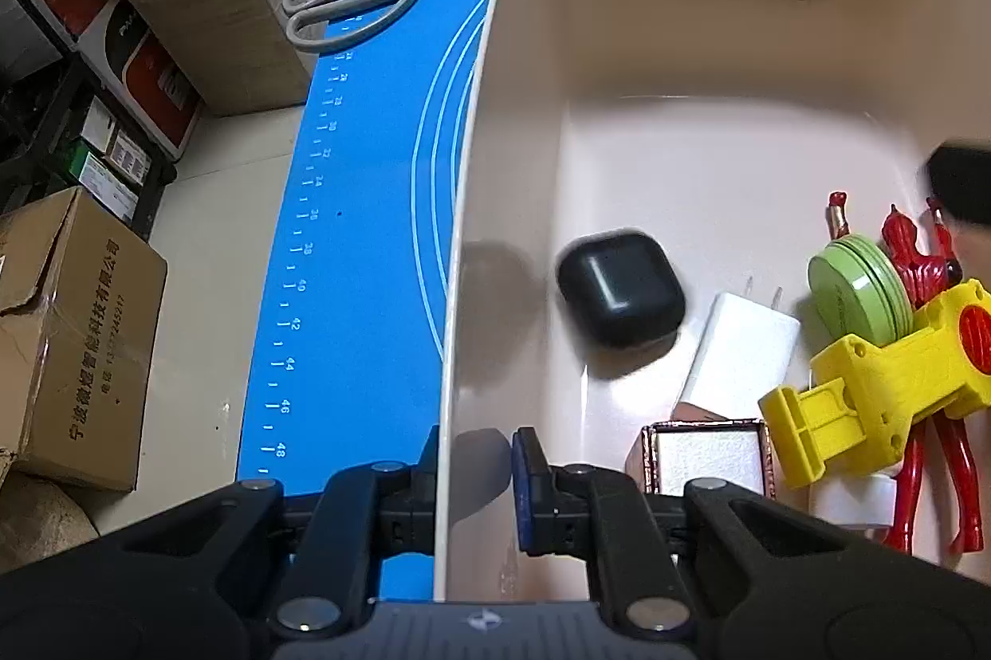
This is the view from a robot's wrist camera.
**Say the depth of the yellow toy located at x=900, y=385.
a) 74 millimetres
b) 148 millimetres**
b) 148 millimetres

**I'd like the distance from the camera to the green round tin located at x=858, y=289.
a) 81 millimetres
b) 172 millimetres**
b) 172 millimetres

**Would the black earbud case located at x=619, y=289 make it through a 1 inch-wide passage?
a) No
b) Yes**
a) No

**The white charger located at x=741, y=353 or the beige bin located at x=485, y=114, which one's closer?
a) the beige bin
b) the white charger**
a) the beige bin

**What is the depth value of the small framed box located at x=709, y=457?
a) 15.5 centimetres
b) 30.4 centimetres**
a) 15.5 centimetres

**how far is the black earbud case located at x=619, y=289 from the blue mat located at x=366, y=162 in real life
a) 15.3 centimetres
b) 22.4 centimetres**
a) 15.3 centimetres

